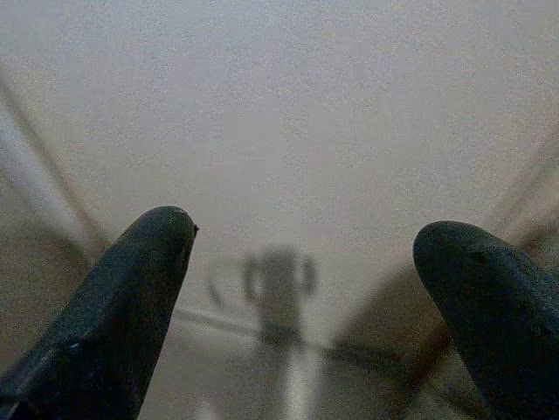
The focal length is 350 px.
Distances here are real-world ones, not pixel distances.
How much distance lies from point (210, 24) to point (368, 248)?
0.971ft

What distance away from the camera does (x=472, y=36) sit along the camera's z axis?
0.242m

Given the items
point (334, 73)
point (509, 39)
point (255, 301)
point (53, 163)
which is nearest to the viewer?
point (509, 39)

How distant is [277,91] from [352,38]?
0.261 ft

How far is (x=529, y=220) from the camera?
332 mm

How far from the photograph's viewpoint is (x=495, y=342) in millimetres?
70

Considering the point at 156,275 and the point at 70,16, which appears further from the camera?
the point at 70,16

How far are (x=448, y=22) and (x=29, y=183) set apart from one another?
551mm

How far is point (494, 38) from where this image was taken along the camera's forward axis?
0.239m

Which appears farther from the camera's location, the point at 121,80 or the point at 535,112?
the point at 121,80

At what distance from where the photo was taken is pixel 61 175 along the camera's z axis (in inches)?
20.55

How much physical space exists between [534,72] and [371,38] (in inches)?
4.52

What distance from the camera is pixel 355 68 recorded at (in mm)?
282

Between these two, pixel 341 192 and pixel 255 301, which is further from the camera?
pixel 255 301

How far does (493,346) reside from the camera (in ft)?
0.232

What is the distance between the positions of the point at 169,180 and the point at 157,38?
18.3 centimetres

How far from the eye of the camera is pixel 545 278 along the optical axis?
2.57 inches

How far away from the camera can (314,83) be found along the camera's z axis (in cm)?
30.0

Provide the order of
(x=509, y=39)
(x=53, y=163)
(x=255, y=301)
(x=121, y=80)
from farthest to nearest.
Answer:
(x=255, y=301), (x=53, y=163), (x=121, y=80), (x=509, y=39)

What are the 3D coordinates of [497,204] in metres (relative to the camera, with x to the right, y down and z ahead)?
(0.204, -0.001, 0.330)

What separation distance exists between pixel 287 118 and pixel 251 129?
42mm

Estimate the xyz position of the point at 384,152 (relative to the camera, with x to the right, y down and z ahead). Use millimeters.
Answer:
(97, -49, 328)

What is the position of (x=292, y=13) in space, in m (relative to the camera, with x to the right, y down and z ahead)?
(0.009, -0.145, 0.267)
